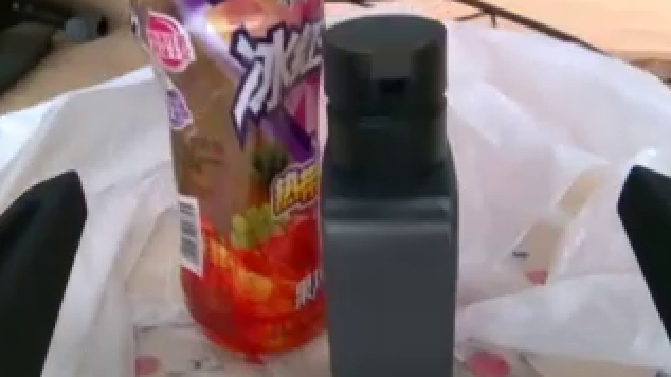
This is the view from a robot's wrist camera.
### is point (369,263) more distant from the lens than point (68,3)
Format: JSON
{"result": false}

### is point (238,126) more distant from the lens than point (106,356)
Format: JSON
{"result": false}

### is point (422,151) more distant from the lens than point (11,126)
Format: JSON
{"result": false}

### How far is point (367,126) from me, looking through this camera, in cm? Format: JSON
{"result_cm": 17.7}

